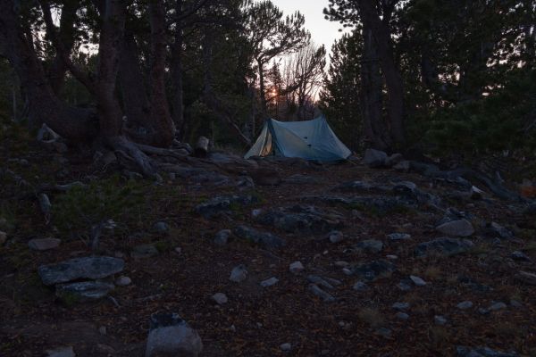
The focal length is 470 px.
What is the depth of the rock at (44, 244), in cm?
481.6
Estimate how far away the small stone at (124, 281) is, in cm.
429.3
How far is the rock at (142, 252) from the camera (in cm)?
489.8
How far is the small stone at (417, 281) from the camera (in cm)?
448.4
